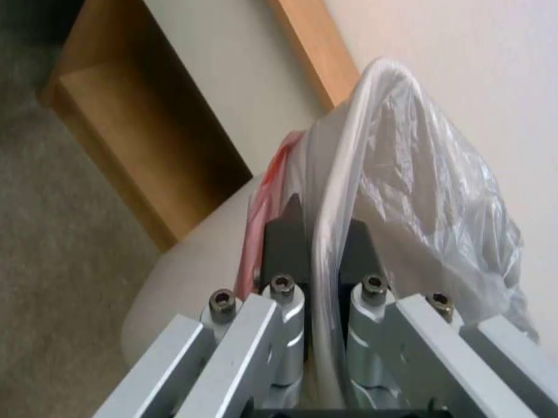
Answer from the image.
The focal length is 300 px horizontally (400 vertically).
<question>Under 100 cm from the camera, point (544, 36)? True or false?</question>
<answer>True</answer>
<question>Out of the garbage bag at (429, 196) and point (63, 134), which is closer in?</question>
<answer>The garbage bag at (429, 196)</answer>
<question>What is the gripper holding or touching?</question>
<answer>The gripper's jaws are around the rim of a bin lined with a clear plastic bag.</answer>
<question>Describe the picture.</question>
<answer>A metal gripper straddles the rim of a whitish bin lined with a clear plastic bag, beside an open wooden compartment and a grey floor.</answer>
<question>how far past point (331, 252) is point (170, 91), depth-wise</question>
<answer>Roughly 62.9 cm</answer>
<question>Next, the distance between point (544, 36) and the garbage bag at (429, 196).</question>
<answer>Roughly 68.4 cm</answer>
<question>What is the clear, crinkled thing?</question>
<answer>A plastic bag</answer>
